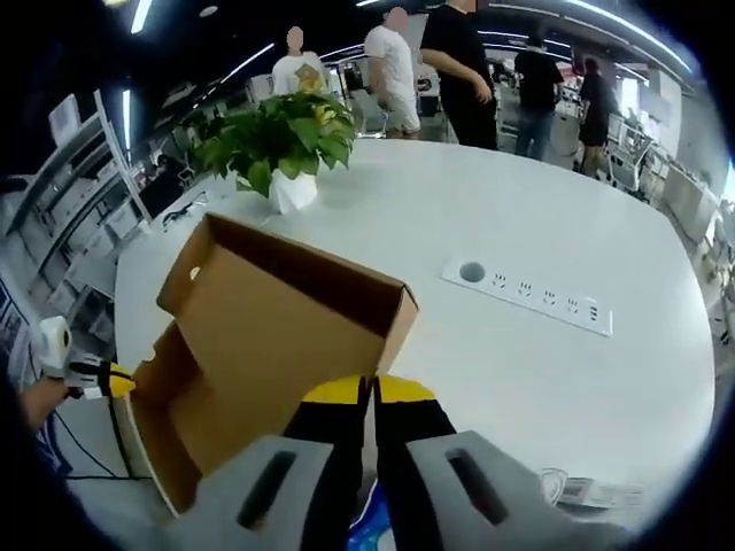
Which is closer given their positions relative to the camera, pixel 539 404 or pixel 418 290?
pixel 539 404

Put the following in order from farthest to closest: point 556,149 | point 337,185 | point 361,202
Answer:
point 556,149 > point 337,185 > point 361,202

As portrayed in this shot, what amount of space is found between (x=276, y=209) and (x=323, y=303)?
18.95 inches

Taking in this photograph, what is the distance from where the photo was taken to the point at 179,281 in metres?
0.255

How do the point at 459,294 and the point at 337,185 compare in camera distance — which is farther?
the point at 337,185

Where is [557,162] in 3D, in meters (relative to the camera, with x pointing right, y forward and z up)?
(2.016, 1.803, 1.160)

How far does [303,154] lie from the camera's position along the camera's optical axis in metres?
0.444

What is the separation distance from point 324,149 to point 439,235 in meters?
0.289

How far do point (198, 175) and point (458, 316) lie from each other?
18.297 ft

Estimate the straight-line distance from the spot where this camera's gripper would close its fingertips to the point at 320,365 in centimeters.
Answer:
6.0

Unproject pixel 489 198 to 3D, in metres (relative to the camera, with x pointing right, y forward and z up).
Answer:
(0.268, 0.473, 0.162)

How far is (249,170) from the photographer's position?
0.386 meters

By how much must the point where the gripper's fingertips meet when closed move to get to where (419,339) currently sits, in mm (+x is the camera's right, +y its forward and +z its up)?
(51, 158, -29)

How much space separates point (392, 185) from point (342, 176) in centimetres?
18.3

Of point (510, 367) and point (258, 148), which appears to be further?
point (258, 148)

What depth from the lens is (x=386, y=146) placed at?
2.704 feet

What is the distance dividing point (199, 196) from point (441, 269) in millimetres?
1048

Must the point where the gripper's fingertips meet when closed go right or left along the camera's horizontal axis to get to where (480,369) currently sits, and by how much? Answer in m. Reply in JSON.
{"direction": "right", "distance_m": 0.117}

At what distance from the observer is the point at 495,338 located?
263 mm

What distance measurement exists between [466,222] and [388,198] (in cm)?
19.3

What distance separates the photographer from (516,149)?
81.94 inches

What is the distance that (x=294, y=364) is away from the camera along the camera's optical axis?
171 millimetres

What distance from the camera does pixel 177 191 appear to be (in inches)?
84.88

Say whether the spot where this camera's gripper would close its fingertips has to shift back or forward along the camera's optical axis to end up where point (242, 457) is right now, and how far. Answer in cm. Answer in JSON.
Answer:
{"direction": "back", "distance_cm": 8.1}

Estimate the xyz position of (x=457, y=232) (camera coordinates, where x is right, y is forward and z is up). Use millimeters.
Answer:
(159, 410, 69)

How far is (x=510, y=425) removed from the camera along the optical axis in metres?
0.185

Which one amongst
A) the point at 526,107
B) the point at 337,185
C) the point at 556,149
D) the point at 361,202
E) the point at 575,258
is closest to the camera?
the point at 575,258
